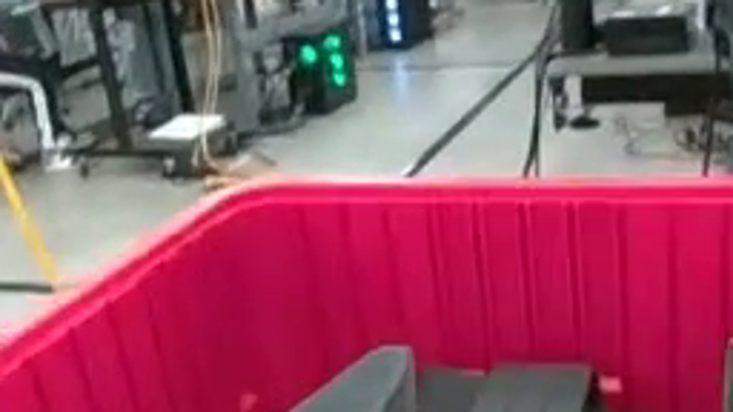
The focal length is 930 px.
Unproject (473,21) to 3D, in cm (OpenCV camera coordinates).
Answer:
(74.5, -125.4, 627.1)

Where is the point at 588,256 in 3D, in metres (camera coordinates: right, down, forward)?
(0.141, 0.032, 0.575)

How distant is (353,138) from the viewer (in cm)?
439.7

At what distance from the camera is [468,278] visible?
0.609m

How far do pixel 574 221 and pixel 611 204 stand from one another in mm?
26

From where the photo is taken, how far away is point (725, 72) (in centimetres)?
109.0

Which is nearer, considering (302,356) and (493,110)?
(302,356)

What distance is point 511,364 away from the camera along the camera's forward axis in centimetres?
58.6

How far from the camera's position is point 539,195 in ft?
1.898

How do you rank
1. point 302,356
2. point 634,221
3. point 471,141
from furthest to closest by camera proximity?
1. point 471,141
2. point 302,356
3. point 634,221

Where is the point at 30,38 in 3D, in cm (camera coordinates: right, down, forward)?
(-180.6, -91.2, 528.8)

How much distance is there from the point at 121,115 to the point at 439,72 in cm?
178.4

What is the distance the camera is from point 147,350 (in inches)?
22.03

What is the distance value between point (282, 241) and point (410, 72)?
483.5 centimetres

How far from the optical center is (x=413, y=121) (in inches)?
178.30

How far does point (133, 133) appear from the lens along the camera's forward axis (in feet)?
15.068

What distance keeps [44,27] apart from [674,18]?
15.531 feet

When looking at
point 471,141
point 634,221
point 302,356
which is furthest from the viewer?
point 471,141

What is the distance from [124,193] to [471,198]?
3.619 metres

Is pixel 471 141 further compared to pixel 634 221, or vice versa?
pixel 471 141

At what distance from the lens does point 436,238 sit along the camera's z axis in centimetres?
61.0

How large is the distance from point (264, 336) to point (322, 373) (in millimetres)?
49
